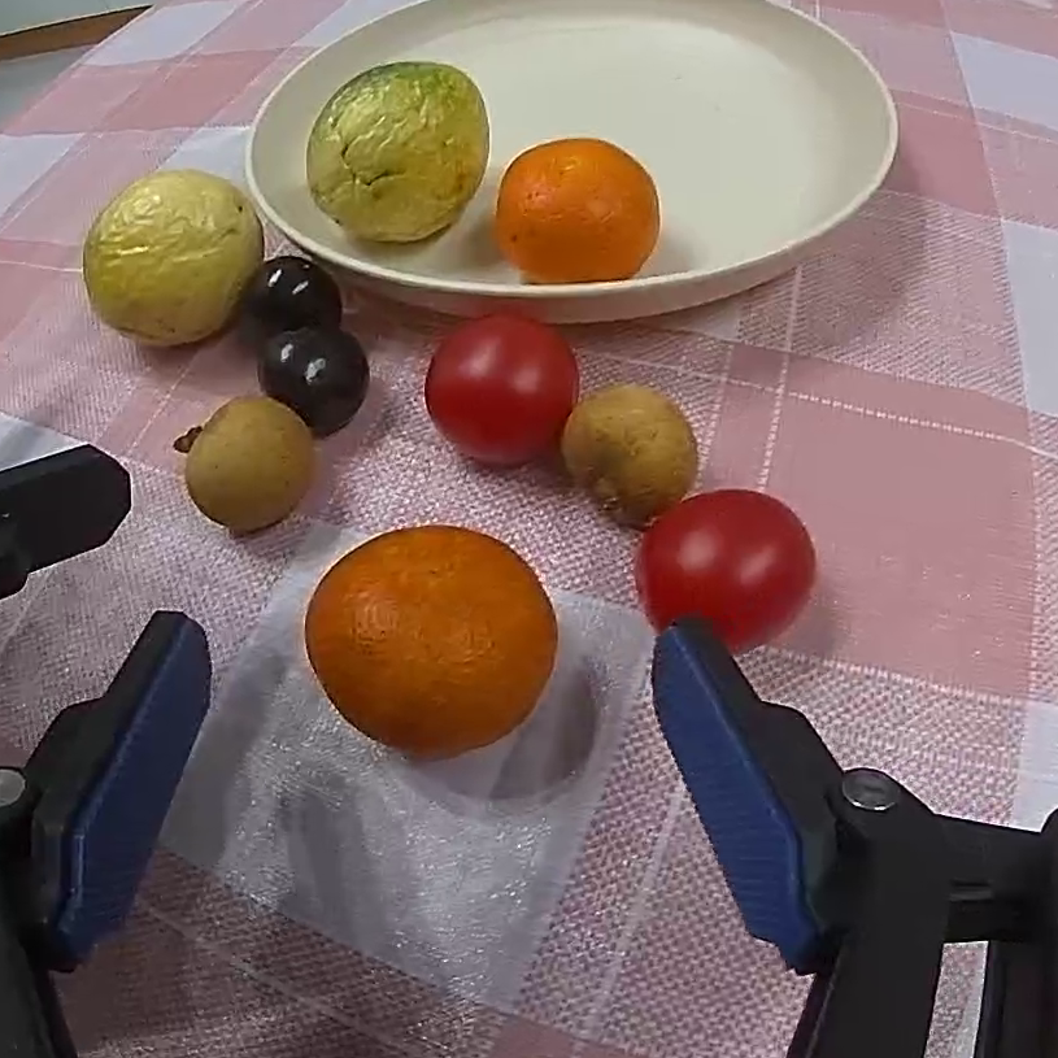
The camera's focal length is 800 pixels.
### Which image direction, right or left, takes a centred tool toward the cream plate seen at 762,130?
right

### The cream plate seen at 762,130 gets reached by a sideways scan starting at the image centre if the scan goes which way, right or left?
right

